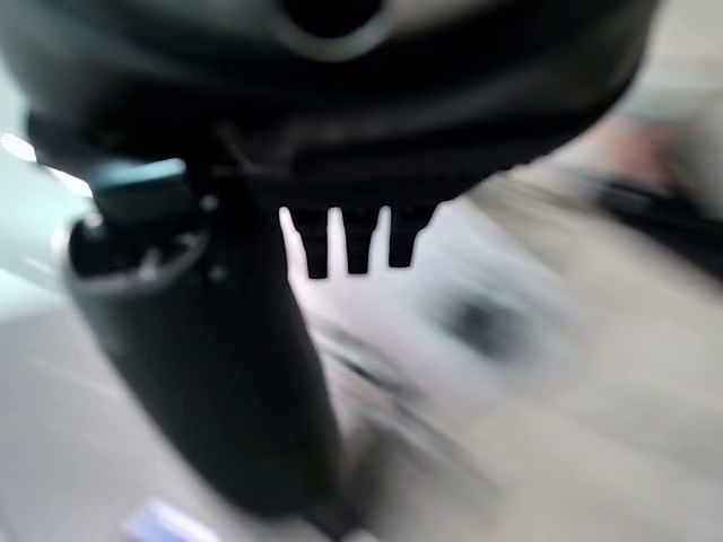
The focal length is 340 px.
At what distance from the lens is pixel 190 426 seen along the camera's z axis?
6.8 cm

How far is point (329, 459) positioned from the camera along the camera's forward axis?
3.76 inches

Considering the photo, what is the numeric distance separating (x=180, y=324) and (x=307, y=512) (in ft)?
0.224

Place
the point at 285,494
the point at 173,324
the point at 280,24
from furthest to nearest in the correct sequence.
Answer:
the point at 285,494 > the point at 173,324 > the point at 280,24

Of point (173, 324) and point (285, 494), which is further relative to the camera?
point (285, 494)

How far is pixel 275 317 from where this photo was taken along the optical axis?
7.4 cm

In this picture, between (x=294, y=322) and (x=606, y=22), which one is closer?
(x=606, y=22)

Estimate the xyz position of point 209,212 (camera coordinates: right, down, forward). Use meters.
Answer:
(-0.027, -0.012, 0.060)

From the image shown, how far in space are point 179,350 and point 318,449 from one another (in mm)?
44

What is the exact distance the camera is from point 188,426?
0.068m

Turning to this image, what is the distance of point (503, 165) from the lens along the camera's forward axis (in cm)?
6.3

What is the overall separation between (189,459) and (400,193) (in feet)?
0.234

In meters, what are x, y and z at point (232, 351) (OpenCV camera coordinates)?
(-0.028, 0.015, 0.074)

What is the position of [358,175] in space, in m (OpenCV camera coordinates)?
(0.000, -0.019, 0.060)

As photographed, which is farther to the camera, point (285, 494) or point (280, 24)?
point (285, 494)

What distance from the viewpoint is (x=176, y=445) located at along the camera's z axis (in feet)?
0.234

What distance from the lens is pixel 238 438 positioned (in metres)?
0.070

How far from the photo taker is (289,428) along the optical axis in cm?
7.4

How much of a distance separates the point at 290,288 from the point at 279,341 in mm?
12

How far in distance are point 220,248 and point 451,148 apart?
44 mm

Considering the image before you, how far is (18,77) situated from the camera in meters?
0.042

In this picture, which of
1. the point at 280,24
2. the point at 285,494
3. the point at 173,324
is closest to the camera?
the point at 280,24

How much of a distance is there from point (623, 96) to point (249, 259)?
7.5cm
